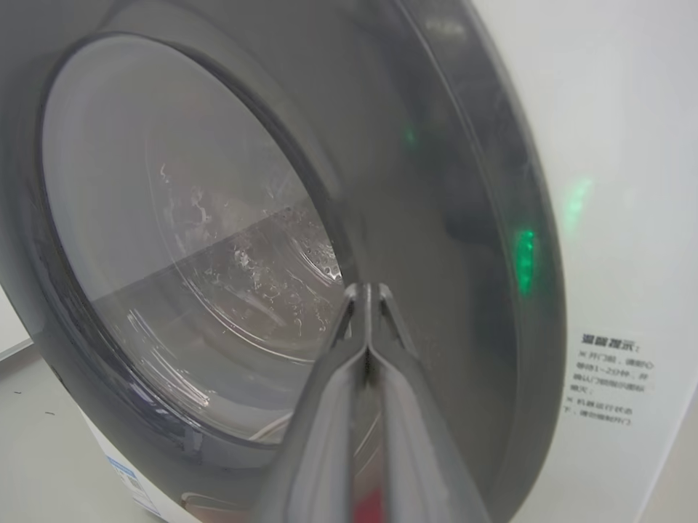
Check whether the point at (115,465) lies at a greater depth than the point at (374,191).
Answer:
yes
For this image, determine the depth of the point at (635,49).
Answer:
9.4 cm
What is the depth value of the point at (534,49)?
Answer:
10.4 cm
How much distance separates the camera from the point at (617,206)?
Answer:
10.9 cm
